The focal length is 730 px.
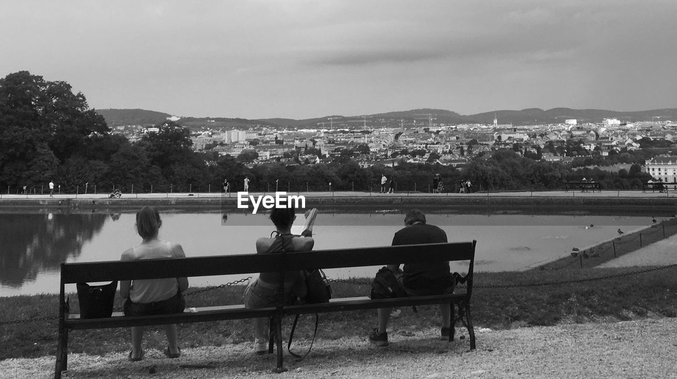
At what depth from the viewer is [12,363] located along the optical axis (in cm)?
469

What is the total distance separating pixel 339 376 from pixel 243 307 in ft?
3.24

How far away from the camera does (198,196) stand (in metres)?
37.1

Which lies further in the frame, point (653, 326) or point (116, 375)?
point (653, 326)

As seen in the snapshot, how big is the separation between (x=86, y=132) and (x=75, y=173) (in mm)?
5685

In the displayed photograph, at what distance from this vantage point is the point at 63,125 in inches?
1888

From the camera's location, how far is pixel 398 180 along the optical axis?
44.3 m

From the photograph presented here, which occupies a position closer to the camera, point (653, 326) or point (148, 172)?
point (653, 326)

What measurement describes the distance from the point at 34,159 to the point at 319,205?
20.5m

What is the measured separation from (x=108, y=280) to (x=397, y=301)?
5.83 ft

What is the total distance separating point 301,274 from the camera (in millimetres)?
4654

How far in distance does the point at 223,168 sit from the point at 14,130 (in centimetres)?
1303

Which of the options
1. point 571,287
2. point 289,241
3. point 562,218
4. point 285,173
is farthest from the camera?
point 285,173

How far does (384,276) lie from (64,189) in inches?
1704

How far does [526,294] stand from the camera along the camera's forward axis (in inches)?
244

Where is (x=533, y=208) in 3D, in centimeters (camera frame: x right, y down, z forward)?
(861, 84, 3204)

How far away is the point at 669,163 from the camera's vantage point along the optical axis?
224 ft

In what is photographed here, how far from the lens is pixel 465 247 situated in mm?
4686

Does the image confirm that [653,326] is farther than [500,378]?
Yes

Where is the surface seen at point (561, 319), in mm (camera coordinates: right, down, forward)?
(1757, 1024, 5711)

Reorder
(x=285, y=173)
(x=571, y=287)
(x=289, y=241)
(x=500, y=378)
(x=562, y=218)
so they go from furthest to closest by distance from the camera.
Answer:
(x=285, y=173) > (x=562, y=218) > (x=571, y=287) > (x=289, y=241) > (x=500, y=378)

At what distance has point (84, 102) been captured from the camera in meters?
49.8

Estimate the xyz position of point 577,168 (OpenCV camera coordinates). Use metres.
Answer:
(20.26, -1.76, 61.71)
